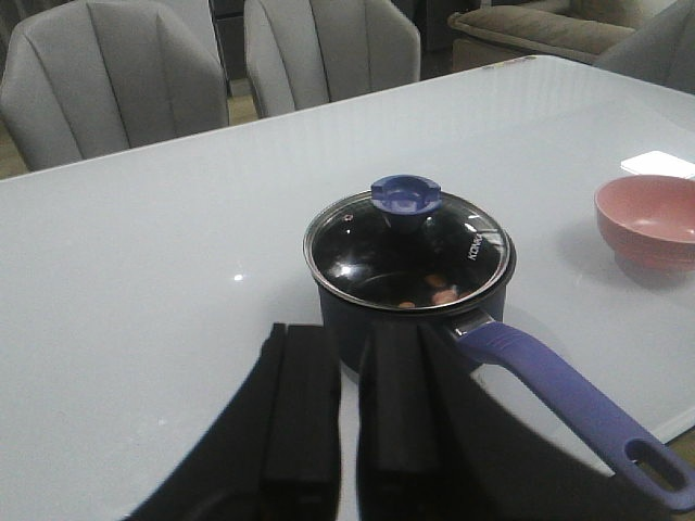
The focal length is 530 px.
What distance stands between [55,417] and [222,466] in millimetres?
444

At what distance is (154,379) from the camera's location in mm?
464

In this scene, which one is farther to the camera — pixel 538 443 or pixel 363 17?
pixel 363 17

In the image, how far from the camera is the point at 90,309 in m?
0.55

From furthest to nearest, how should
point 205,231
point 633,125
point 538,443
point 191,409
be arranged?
point 633,125, point 205,231, point 191,409, point 538,443

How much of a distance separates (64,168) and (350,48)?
84.8cm

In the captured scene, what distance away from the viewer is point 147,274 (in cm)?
59.7

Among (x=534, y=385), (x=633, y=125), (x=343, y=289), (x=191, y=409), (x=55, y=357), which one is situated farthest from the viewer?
(x=633, y=125)

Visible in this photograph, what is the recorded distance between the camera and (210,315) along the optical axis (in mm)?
527

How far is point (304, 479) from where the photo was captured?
7.6 cm

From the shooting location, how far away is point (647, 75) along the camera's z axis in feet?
3.34

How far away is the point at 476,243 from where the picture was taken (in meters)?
0.43

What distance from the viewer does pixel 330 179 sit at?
0.76m

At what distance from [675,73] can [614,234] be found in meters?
0.66

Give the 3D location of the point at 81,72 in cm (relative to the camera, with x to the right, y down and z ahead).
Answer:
(-62.2, -38.3, 125.4)

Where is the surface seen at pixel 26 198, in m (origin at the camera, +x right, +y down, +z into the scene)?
(-0.465, -0.055, 0.776)

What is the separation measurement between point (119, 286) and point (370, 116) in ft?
1.76

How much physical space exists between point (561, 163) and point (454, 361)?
71.5 centimetres

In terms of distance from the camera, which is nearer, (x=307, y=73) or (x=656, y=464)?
(x=656, y=464)

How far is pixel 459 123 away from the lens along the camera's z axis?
2.924 ft

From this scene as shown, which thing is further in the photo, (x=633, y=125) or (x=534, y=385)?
(x=633, y=125)

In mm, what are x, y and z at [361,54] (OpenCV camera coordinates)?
(35, -494, 1454)

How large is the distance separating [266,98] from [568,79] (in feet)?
2.25
